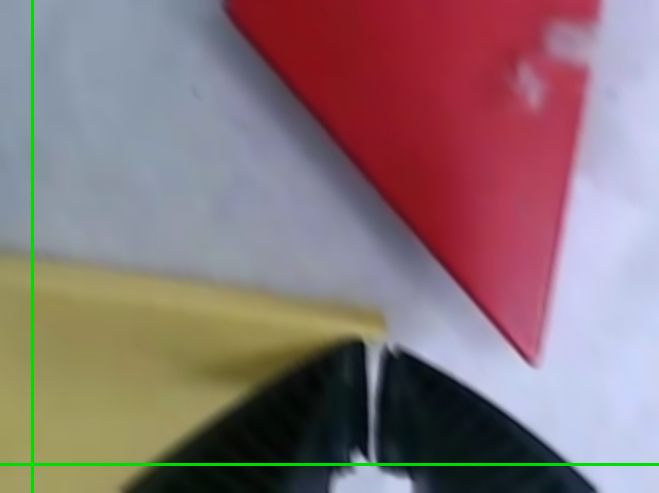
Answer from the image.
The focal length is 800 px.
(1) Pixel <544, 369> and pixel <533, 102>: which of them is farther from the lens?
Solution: Pixel <544, 369> is the farther one.
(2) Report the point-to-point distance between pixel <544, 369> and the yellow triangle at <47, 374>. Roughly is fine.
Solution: The distance is about 0.07 meters.
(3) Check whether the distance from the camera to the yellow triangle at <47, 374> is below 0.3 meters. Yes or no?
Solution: Yes.
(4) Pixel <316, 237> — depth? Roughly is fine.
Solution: It's about 0.12 meters away.
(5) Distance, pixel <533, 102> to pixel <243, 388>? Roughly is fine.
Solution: Best guess: 0.06 meters.
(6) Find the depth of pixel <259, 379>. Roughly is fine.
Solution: Close to 0.12 meters.
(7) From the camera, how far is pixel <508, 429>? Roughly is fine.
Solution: Around 0.10 meters.
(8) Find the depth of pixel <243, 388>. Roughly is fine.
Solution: 0.12 meters or so.
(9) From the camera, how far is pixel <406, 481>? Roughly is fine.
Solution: 0.13 meters.
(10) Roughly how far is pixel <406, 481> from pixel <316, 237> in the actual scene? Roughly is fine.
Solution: approx 0.04 meters
